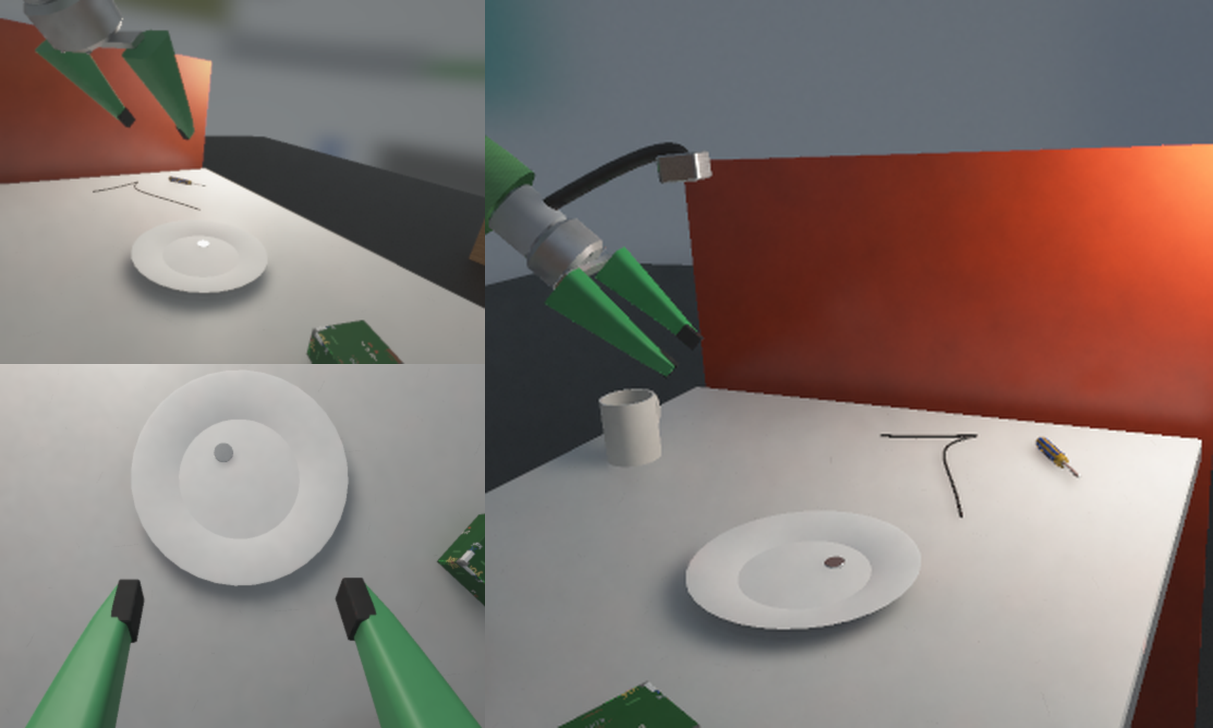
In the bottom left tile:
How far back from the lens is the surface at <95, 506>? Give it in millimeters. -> Around 355 mm
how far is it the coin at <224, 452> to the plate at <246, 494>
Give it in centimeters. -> Around 4.9 cm
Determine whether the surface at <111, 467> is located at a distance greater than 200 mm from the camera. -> Yes
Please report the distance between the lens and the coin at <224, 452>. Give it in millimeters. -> Around 363 mm
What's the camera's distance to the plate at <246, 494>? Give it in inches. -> Around 14.4 in
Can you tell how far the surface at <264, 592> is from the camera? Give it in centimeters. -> Around 36.8 cm
